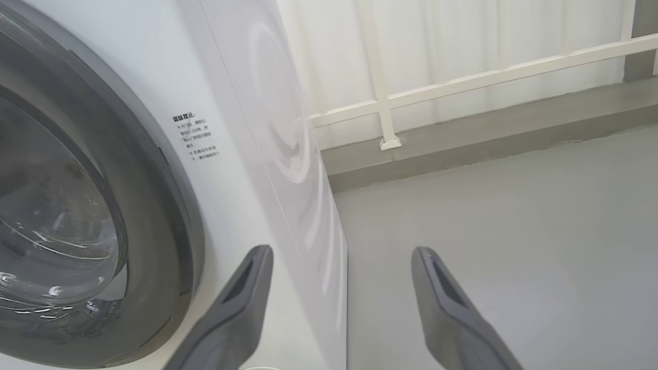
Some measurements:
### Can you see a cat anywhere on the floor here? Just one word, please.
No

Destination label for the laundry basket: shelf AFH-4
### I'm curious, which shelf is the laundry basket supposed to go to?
The laundry basket should go to shelf AFH-4.

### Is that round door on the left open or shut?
Shut

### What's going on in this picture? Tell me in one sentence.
Two dark gripper fingers reach into view in front of a white front-loading washing machine, with a plain grey floor and a white railing beyond it.

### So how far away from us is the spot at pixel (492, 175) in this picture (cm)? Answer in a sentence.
I'd say 98.1 cm.

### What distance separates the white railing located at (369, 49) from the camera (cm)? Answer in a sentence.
The white railing located at (369, 49) sits about 103.6 cm away.

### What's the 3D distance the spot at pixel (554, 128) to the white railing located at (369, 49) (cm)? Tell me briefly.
Straight line: 58.2 cm.

